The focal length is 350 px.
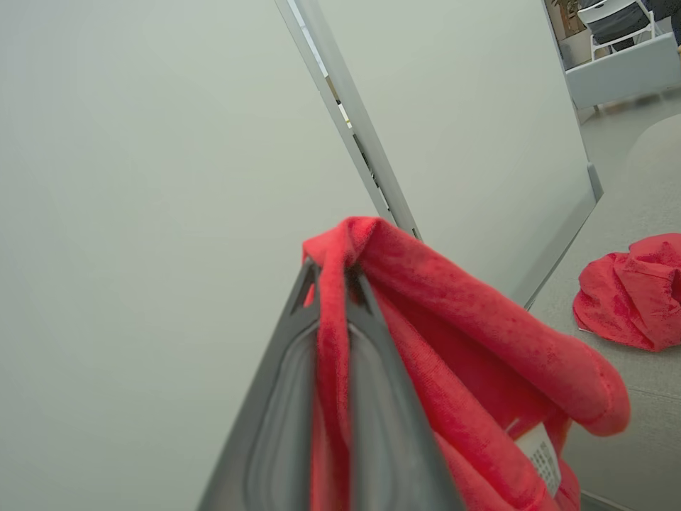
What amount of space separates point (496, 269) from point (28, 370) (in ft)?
3.210

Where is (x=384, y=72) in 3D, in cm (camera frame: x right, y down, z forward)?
(9.3, -38.8, 72.3)

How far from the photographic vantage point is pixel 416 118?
0.782m

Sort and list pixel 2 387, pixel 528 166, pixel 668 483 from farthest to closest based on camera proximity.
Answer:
1. pixel 528 166
2. pixel 668 483
3. pixel 2 387

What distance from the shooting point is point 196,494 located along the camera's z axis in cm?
50.2

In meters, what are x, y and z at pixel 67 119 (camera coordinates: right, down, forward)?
(-0.340, -0.169, 0.396)

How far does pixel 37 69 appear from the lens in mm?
375

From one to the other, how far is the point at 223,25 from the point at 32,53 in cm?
26.4

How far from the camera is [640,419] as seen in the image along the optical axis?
423mm

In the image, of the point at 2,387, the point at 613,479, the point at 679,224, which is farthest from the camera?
the point at 679,224

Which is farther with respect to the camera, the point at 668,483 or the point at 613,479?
the point at 613,479

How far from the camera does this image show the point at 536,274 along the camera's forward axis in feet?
3.522

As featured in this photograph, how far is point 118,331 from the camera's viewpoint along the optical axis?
17.35 inches

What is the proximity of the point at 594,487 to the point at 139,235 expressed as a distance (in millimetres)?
748

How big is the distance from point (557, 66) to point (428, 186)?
2.664 ft

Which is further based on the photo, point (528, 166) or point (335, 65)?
point (528, 166)

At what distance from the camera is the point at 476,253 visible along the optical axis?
90.1cm

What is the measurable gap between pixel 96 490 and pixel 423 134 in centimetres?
86.2

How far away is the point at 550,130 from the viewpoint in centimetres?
113.4

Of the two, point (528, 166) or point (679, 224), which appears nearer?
point (679, 224)

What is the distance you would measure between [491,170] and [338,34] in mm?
543

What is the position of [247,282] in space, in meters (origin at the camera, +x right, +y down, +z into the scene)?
(-0.150, 0.043, 0.551)

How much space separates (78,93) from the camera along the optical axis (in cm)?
40.2
